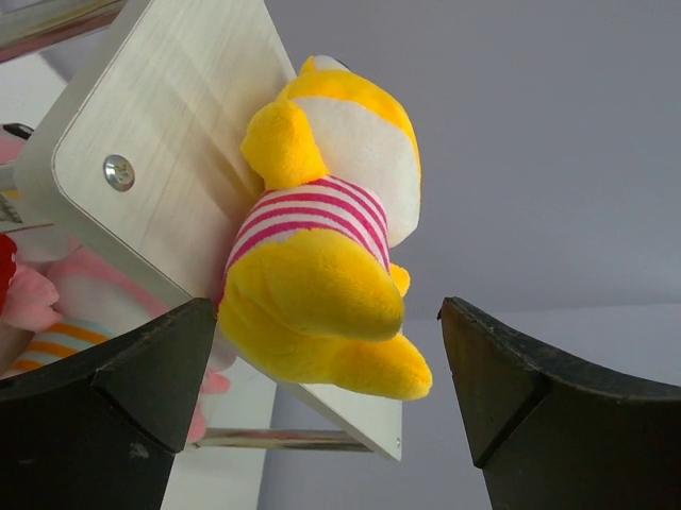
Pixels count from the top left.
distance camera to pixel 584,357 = 818 millimeters
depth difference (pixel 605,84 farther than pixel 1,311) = 159 millimeters
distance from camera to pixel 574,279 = 787 millimeters
